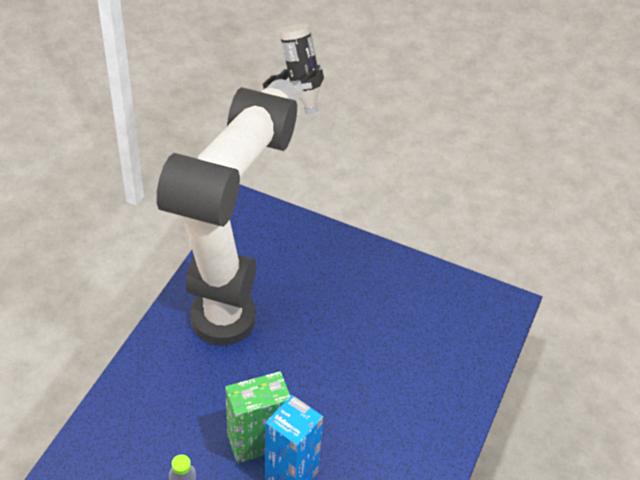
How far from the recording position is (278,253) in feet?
7.25

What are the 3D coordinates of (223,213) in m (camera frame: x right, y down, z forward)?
(-0.157, -0.043, 1.664)

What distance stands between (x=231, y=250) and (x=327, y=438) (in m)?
0.40

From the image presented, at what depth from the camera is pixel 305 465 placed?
178.2 centimetres

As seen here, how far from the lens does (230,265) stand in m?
1.88

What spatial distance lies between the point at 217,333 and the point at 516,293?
64.0 cm

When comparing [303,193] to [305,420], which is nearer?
[305,420]

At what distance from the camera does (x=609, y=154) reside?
3.34m

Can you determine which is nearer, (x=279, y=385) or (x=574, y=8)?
(x=279, y=385)

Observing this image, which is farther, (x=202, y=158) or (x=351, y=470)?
(x=351, y=470)

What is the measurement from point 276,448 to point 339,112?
1.85 meters

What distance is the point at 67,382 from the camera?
2.68 metres

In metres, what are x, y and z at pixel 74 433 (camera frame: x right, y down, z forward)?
(-0.456, 0.360, 1.901)

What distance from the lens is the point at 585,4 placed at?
387.9 centimetres

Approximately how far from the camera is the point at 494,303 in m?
2.15

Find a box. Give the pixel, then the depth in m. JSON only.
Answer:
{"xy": [252, 413], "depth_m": 1.764}

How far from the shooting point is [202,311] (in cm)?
205.6

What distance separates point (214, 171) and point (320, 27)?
2.17 meters
